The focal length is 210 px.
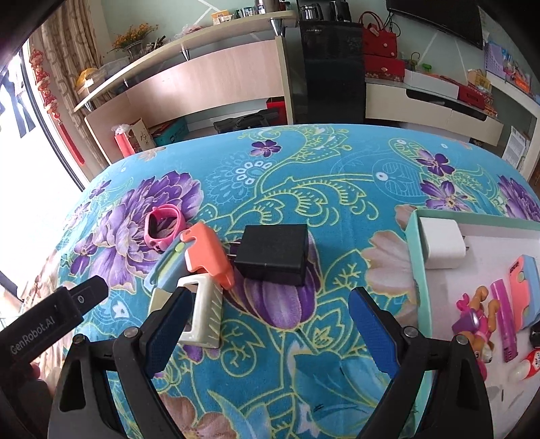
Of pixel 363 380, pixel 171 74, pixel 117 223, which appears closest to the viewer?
pixel 363 380

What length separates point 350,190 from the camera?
0.660 ft

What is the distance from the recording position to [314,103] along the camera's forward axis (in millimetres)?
965

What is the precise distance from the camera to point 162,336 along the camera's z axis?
7.2 centimetres

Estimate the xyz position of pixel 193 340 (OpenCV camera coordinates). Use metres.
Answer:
(-0.048, 0.069, 0.113)

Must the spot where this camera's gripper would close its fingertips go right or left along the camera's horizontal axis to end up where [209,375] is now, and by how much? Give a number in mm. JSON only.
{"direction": "left", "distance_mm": 43}

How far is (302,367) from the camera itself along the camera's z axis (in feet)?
0.38

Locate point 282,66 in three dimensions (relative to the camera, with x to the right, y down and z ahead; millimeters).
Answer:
(53, -653, 623)

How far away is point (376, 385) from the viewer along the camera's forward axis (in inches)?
3.70

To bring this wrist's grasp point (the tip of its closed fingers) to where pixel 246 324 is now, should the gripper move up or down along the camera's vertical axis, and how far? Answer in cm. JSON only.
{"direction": "down", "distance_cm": 3.1}

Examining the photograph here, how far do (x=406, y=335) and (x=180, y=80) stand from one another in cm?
155.3

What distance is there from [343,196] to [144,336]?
20.0 cm

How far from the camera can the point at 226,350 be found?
12.9 centimetres

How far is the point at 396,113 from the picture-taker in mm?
909

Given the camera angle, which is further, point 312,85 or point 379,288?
point 312,85

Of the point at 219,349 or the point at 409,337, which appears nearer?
the point at 409,337

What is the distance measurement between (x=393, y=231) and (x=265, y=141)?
210mm

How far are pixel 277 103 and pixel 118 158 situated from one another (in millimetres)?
1139

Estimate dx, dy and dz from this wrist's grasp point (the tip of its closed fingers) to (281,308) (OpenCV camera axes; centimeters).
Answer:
(0.8, 2.0, 1.6)

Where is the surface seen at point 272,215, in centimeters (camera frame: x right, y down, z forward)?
(0.4, -1.6, 19.9)

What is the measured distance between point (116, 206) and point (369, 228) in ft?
1.16

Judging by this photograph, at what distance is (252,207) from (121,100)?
1638 millimetres

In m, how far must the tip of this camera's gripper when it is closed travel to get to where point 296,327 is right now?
0.04

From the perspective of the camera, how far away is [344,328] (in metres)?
0.13

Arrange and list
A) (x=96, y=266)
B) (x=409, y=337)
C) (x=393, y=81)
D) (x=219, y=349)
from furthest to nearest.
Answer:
(x=393, y=81) > (x=96, y=266) > (x=219, y=349) > (x=409, y=337)

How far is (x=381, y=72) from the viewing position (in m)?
0.85
